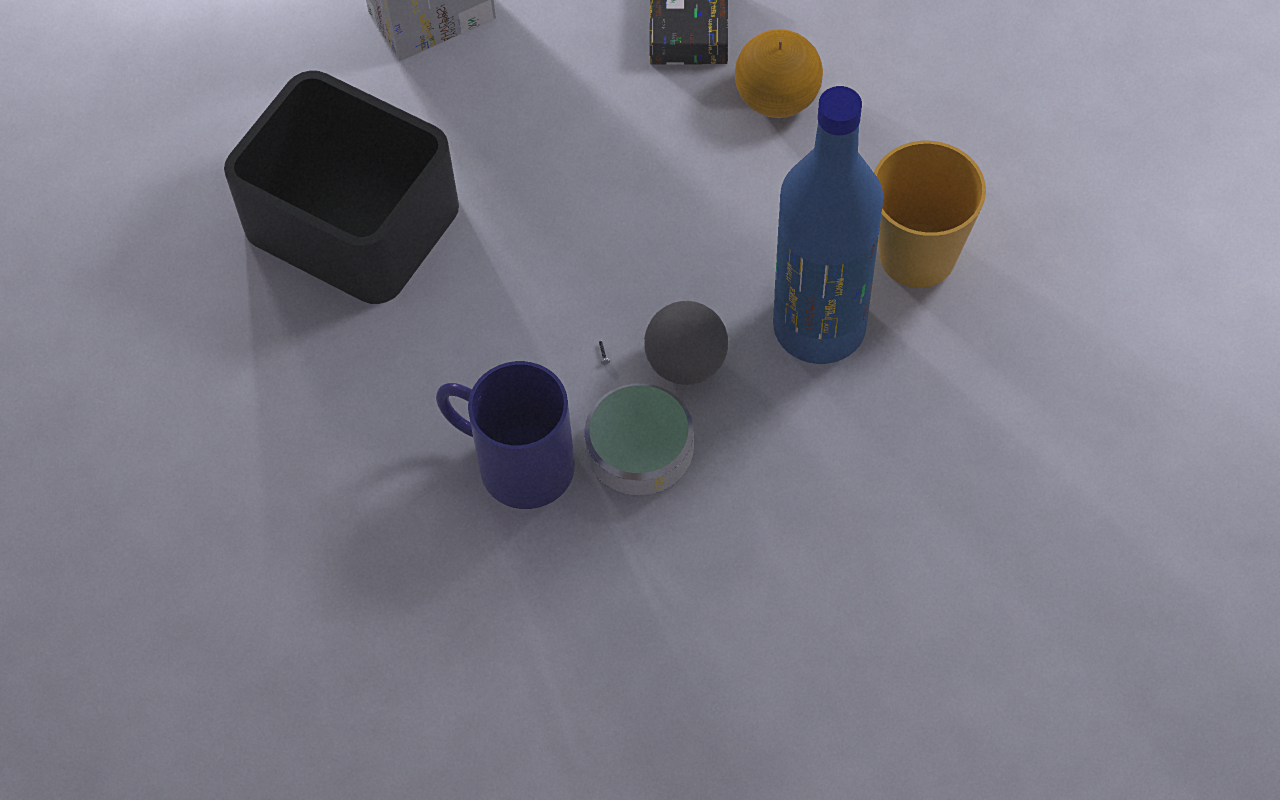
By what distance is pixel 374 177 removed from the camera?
73.56 inches

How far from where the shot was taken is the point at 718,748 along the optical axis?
1.624 metres

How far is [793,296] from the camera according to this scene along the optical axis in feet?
5.584

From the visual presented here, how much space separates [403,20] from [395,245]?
0.770ft

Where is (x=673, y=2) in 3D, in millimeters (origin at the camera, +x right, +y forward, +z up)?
(29, 1917, 345)

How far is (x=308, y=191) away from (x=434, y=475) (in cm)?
29.2

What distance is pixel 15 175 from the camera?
1882 millimetres

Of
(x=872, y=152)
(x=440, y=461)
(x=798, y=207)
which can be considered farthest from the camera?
(x=872, y=152)

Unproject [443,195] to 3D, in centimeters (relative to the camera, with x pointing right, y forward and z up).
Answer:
(-16.1, 180.6, 16.7)

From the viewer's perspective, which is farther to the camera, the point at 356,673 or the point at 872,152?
the point at 872,152

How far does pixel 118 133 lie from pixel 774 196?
56.7 centimetres

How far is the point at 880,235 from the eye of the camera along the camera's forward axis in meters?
1.765

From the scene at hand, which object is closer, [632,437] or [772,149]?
[632,437]

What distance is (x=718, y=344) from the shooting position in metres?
1.727

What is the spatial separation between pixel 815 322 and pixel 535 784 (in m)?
0.416

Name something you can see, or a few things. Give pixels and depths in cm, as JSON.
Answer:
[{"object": "mug", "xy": [517, 419], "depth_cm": 174.0}, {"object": "bottle", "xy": [827, 239], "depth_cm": 161.3}]

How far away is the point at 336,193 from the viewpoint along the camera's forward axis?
1862 mm

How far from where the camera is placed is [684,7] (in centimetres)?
191.4
